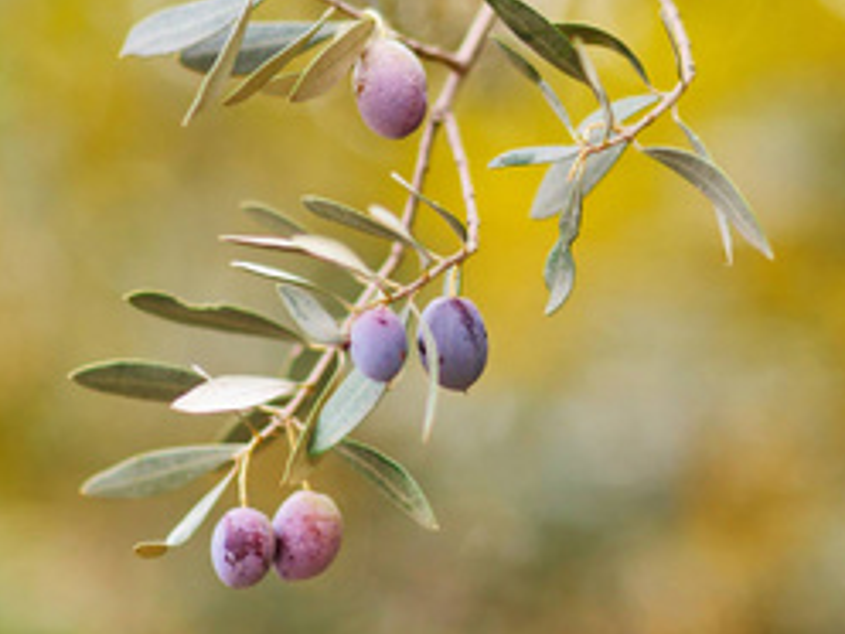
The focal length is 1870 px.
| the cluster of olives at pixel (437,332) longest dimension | 2.5 cm |
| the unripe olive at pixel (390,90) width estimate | 1.3 cm |
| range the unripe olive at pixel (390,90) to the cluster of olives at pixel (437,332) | 4.5 cm |
